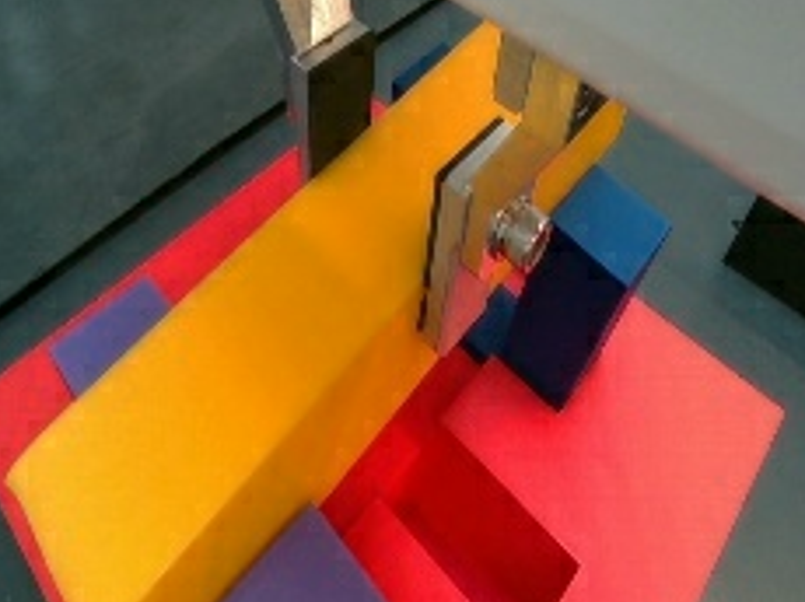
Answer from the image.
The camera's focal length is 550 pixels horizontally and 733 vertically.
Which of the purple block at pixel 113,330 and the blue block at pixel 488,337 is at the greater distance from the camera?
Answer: The blue block
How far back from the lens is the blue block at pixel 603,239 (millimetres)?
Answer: 171 millimeters
